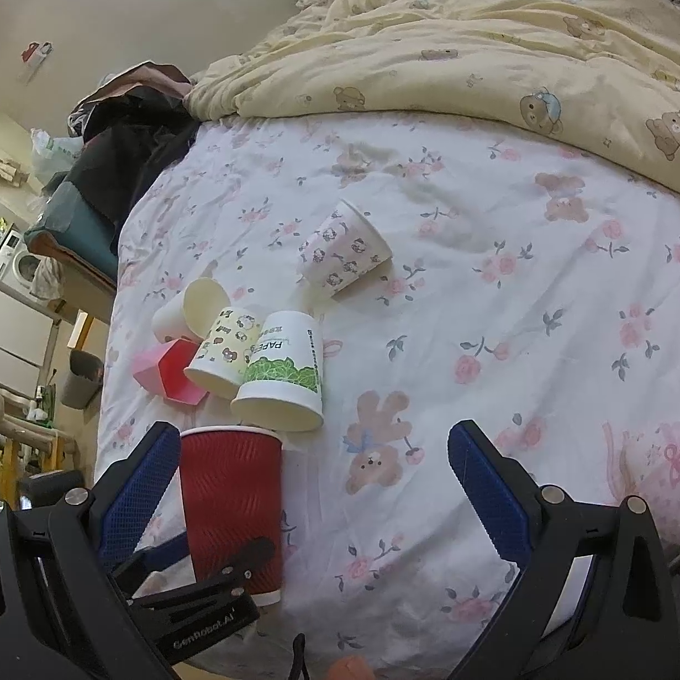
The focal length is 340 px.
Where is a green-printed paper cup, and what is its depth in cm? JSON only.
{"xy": [279, 394], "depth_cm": 22.7}
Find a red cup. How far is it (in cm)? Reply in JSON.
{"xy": [231, 467], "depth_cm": 21.7}
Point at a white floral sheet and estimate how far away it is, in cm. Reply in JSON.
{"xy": [553, 299], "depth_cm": 20.7}
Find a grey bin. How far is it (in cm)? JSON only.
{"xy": [83, 379], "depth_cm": 130.6}
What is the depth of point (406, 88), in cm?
34.3
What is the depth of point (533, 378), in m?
0.19
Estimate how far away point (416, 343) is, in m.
0.26
